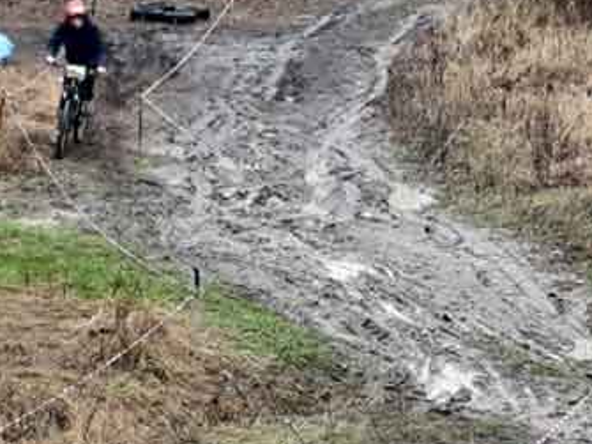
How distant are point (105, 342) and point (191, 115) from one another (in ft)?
30.1

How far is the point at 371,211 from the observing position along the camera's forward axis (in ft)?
46.7

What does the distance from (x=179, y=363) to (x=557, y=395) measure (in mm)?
2622

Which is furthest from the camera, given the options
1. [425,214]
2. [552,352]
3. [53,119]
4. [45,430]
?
[53,119]

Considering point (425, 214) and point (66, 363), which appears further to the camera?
point (425, 214)

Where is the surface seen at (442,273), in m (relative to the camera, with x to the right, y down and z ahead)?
(1.27, 0.45, 12.39)

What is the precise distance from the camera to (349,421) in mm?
9054

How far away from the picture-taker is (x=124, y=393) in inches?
342

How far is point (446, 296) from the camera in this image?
11.8 metres

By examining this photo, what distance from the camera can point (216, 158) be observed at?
16.2 meters

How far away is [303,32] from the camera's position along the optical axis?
2340 cm

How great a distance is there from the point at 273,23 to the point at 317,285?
1302 centimetres

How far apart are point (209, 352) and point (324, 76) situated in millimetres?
11393

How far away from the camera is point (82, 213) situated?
44.6 ft

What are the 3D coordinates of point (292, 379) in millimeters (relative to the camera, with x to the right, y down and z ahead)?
(-24, 1081, 9711)

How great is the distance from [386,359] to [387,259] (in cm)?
246

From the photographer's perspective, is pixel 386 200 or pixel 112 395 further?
pixel 386 200

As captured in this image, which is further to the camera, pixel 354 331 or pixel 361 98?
pixel 361 98

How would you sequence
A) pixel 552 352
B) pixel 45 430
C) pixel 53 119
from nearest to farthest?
pixel 45 430
pixel 552 352
pixel 53 119

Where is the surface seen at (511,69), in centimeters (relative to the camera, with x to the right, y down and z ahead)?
(277, -195, 1864)

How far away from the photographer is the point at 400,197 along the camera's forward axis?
1477cm

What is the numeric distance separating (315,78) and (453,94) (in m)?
3.11

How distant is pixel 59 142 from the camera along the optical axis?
51.0 ft
